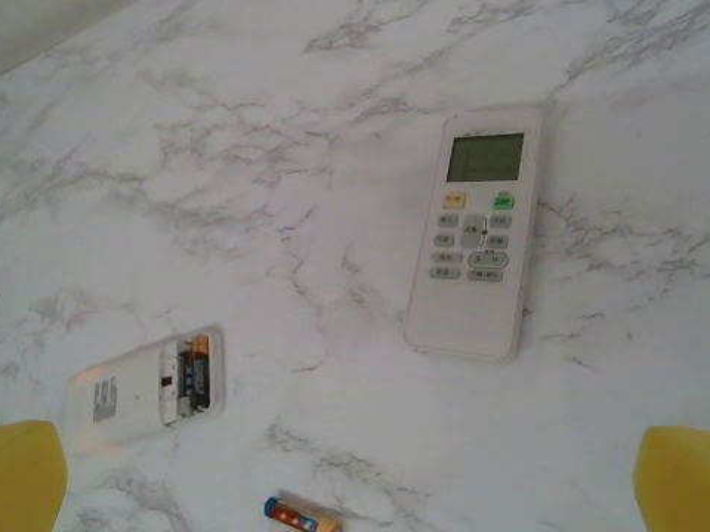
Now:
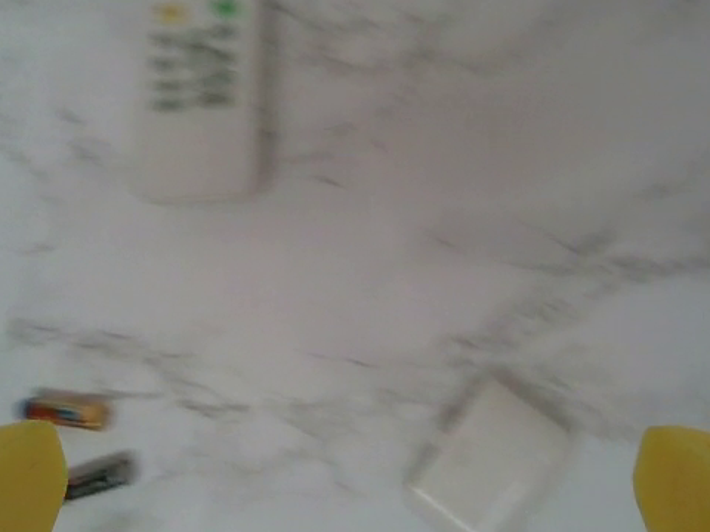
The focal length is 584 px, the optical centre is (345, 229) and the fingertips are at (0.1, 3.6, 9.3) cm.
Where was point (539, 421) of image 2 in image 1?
out of view
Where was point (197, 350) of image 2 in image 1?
[432, 491]
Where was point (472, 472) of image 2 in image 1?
out of view
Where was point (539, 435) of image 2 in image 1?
out of view
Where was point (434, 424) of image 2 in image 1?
out of view
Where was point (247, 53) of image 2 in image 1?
[517, 241]
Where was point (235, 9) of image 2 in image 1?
[512, 204]
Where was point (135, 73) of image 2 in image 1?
[413, 241]
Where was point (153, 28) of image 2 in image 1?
[436, 209]
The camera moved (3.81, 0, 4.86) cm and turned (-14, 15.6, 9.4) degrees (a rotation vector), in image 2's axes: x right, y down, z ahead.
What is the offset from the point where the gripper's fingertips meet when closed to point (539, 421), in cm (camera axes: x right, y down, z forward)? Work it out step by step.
In image 1: out of view, so can't triangulate
Depth by eye ≈ 18.9 cm
Right of the camera = (x − centre x) × depth / focal length = (539 − 345) × 18.9 / 584 = 6.3 cm
Down from the camera = (y − centre y) × depth / focal length = (421 − 229) × 18.9 / 584 = 6.2 cm
Offset = (right, down, depth) − fingertips = (6.3, 6.2, 18.9) − (0.1, 3.6, 9.3) = (6.2, 2.6, 9.6) cm
Between the fingers? no
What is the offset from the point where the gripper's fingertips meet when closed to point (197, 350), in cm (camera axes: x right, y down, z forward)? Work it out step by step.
In image 1: (432, 491)
Lens distortion: small
With the camera's turn undone = (432, 491) rotated by (14, -15.6, -9.4) degrees = (299, 328)
Disparity in x = 299 − 197 = 102 px
Pixels from centre = 299 − 345 = -46 px
Depth = (focal length × move right − pixels from centre × move ahead) / disparity = (584 × 3.81 − (-46) × 4.86) / 102 = (2225.04 − (-223.56)) / 102 = 2448.6 / 102 = 24.0 cm
Right of the camera = (x − centre x) × depth / focal length = (197 − 345) × 24.0 / 584 = -6.1 cm
Down from the camera = (y − centre y) × depth / focal length = (350 − 229) × 24.0 / 584 = 5.0 cm
Offset = (right, down, depth) − fingertips = (-6.1, 5.0, 24.0) − (0.1, 3.6, 9.3) = (-6.2, 1.4, 14.7) cm
Between the fingers? no
